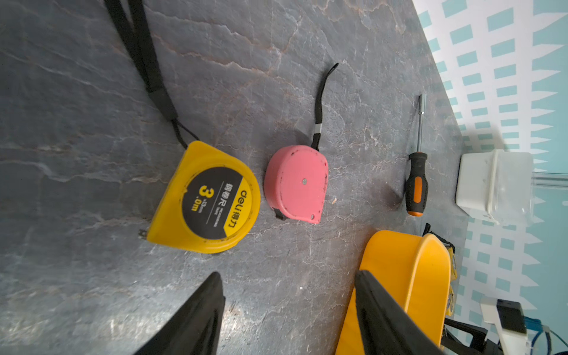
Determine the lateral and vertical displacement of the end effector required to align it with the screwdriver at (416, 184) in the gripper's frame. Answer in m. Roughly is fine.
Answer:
right: 0.20 m and down: 0.07 m
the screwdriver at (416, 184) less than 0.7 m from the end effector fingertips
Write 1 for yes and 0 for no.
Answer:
1
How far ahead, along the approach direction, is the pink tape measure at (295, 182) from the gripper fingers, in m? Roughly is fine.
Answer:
0.08 m
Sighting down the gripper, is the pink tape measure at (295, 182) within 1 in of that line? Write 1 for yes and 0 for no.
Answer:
1
